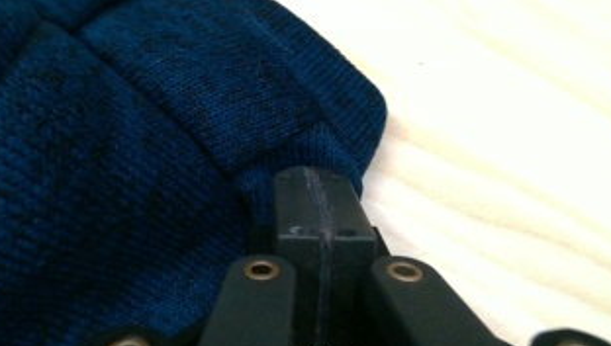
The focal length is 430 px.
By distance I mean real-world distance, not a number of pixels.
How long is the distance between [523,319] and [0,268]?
124 mm

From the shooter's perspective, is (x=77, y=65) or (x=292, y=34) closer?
(x=77, y=65)

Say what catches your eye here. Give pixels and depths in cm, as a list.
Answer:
- sweater (46,149): 8.2 cm

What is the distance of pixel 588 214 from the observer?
13.5 centimetres

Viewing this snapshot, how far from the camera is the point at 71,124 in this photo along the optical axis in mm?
86

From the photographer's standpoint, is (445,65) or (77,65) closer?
(77,65)

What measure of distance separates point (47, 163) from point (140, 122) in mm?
22

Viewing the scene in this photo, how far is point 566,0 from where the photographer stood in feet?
0.560

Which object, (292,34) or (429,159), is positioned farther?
(429,159)

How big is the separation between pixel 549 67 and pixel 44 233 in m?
0.163

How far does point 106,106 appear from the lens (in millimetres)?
91

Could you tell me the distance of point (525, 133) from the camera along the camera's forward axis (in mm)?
143

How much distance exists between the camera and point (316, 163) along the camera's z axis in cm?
9.9

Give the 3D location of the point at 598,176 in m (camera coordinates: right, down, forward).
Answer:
(0.090, 0.001, 0.141)

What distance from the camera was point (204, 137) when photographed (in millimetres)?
86

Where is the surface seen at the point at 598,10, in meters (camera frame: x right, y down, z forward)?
(0.110, -0.062, 0.171)

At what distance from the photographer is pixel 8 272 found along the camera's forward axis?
0.068 m
